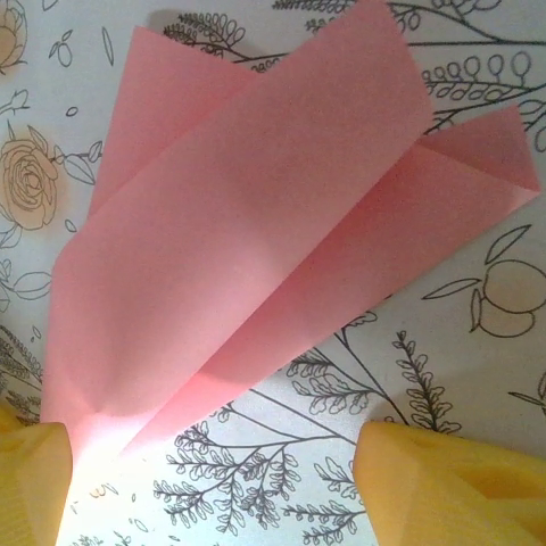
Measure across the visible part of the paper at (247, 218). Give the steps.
Real size ≈ 7.4 cm
Edges: (132, 43), (325, 336)
Size in pixels = √((325 - 132)² + (336 - 43)²) = 351 px
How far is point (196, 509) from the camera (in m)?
0.122
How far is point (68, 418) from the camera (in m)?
0.113
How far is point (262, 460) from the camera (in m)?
0.106
